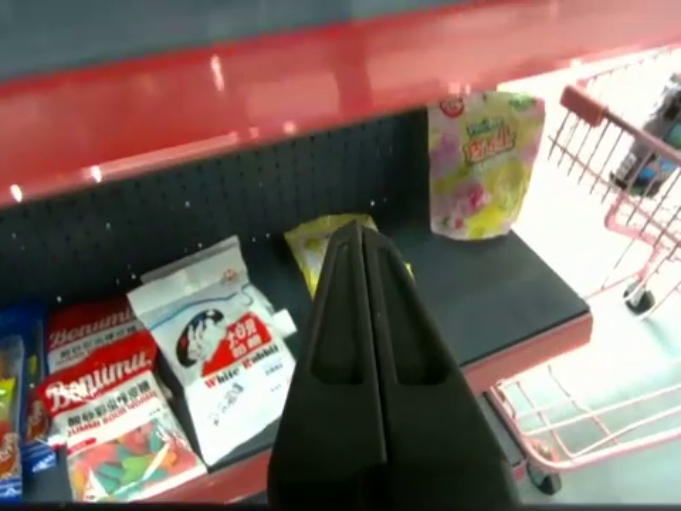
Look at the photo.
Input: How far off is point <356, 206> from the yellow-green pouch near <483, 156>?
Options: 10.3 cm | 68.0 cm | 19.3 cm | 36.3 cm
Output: 19.3 cm
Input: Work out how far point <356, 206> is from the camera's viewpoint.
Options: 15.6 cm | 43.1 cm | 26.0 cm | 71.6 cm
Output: 71.6 cm
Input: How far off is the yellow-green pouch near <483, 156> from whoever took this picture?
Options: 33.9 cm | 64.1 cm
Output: 64.1 cm
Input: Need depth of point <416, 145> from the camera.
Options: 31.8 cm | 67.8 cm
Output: 67.8 cm
